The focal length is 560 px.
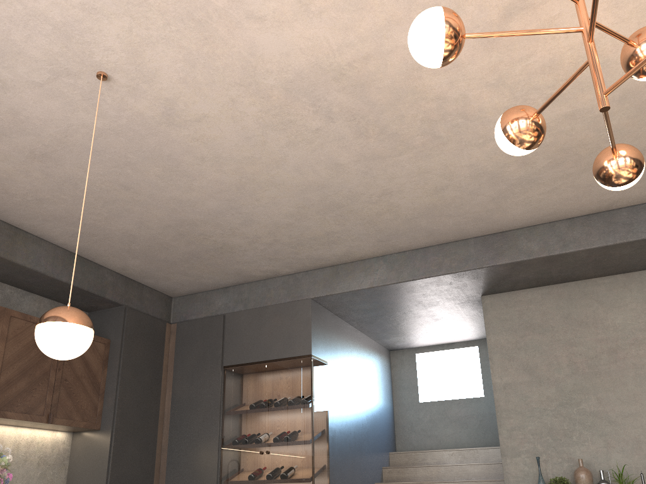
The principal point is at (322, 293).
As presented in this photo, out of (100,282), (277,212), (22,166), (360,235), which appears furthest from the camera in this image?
(100,282)

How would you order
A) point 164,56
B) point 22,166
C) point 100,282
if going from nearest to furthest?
1. point 164,56
2. point 22,166
3. point 100,282

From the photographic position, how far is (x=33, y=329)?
4.71m

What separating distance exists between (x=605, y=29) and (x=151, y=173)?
2.91 m

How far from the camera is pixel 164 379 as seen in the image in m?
5.85

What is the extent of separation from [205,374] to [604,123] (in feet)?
13.6

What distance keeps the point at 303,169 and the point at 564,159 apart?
1782 mm

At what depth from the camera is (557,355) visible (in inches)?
198

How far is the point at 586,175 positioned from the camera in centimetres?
400

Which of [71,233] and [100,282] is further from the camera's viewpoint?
[100,282]

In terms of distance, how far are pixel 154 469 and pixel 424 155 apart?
3.96 metres

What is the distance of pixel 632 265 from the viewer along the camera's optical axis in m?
4.82

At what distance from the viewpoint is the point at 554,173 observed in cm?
396

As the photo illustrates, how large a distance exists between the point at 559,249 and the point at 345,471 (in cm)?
289

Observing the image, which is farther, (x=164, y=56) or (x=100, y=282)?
(x=100, y=282)

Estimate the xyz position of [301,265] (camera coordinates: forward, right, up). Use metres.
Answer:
(5.43, -0.21, 0.27)

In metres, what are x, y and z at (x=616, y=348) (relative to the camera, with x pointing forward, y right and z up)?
(4.84, 2.54, -0.48)

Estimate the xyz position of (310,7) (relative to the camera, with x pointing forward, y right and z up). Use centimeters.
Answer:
(257, -6, 132)

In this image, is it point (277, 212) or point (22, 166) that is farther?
point (277, 212)

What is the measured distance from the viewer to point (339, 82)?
9.99ft

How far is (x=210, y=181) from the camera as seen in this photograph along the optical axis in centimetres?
397

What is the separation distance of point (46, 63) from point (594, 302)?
182 inches

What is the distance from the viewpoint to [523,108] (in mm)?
2116
